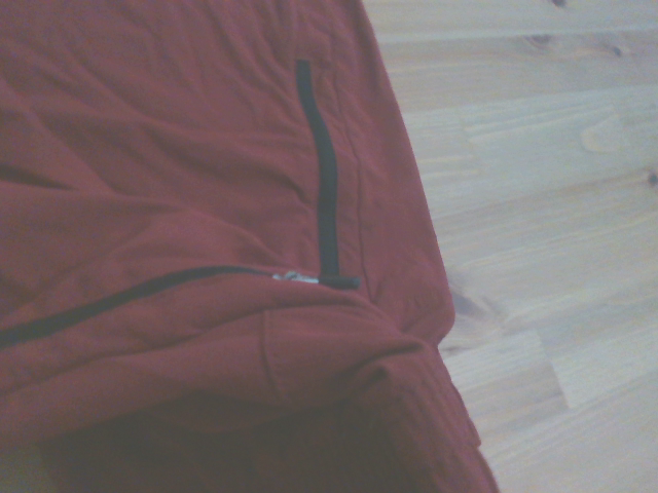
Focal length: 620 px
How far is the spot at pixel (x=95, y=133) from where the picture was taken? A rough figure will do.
27 centimeters.
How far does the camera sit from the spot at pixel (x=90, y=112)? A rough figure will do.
28 centimeters.
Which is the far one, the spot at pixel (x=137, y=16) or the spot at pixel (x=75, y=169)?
The spot at pixel (x=137, y=16).
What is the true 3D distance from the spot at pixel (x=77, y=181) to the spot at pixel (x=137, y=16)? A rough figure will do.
10 centimeters.
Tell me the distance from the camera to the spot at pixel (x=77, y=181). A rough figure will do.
26 centimeters.
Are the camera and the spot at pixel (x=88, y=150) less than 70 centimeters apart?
Yep.
